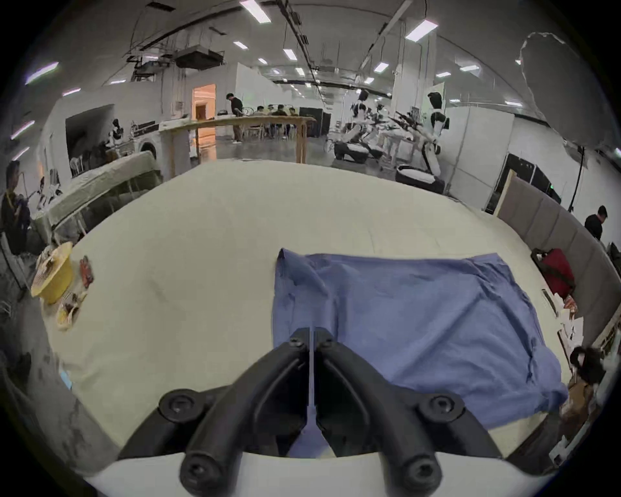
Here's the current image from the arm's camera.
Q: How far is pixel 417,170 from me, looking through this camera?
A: 213 centimeters
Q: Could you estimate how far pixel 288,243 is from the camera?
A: 37 centimeters
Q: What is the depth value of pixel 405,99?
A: 374 centimeters
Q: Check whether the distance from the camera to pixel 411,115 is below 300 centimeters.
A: yes
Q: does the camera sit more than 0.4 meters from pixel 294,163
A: yes
